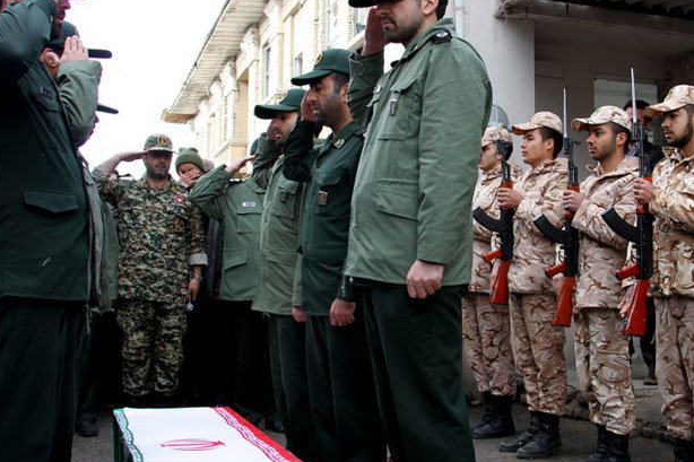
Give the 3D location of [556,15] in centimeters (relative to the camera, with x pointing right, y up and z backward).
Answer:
(216, 223, -876)

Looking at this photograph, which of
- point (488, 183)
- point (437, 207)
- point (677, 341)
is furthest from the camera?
point (488, 183)

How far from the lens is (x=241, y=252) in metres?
7.06

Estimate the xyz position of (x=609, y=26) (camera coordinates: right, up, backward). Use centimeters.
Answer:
(279, 218, -900)

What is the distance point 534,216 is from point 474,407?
2.17 metres

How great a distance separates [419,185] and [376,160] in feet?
0.76

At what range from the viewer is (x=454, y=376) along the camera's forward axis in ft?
10.7

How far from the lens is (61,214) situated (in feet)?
10.4

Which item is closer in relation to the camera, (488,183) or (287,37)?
(488,183)

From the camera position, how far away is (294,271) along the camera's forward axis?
5.02m

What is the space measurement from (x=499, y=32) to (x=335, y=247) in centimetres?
523

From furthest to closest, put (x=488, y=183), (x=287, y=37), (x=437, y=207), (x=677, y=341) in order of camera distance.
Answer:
(x=287, y=37)
(x=488, y=183)
(x=677, y=341)
(x=437, y=207)

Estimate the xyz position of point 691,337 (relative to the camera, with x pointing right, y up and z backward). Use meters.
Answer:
(1.80, -0.56, -4.37)

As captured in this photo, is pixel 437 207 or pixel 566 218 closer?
pixel 437 207

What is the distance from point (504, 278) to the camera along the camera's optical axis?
590 centimetres

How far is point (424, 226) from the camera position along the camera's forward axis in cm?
313

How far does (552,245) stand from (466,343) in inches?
56.6

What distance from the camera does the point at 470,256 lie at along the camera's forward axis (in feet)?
10.7

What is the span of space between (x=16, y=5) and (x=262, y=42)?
18.2 meters

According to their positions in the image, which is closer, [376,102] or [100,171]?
[376,102]

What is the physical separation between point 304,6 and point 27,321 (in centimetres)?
1474

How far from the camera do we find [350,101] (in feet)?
13.7

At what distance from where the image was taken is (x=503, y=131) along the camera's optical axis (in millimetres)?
6719
